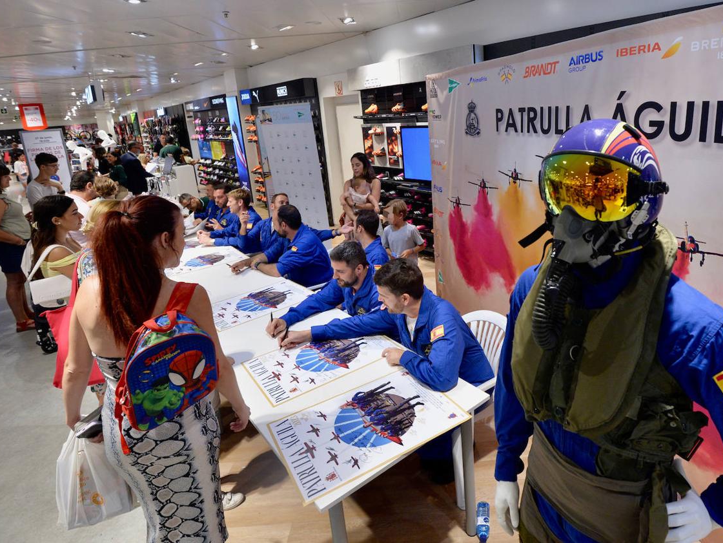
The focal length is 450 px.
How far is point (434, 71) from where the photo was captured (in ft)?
16.3

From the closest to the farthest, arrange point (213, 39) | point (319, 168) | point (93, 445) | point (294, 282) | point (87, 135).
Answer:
1. point (93, 445)
2. point (294, 282)
3. point (213, 39)
4. point (319, 168)
5. point (87, 135)

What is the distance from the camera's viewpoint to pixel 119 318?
145 cm

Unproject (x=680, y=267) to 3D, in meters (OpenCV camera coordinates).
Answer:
(1.37, -0.02, 1.95)

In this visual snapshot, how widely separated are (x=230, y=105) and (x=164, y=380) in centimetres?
985

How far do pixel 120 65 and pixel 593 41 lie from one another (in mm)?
7937

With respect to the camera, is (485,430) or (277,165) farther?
(277,165)

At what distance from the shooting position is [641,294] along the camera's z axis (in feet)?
2.95

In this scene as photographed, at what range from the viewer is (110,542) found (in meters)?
2.33

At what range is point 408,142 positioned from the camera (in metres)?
5.94

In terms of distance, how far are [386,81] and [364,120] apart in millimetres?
1003

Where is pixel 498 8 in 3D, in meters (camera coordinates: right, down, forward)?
(1.29, -2.49, 4.28)

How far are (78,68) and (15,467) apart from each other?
7.21m

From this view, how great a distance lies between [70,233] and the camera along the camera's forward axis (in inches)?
121

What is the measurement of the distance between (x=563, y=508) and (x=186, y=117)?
15.4 m

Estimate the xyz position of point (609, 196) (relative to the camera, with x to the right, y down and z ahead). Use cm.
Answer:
(49, -15, 89)

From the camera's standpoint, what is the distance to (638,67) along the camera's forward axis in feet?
6.64

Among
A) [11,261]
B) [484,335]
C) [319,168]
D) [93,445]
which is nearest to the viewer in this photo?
[93,445]

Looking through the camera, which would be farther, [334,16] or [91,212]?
[334,16]

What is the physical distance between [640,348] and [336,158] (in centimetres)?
742

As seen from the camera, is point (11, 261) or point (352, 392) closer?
point (352, 392)

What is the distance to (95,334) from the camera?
149 cm

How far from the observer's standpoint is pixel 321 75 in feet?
24.6
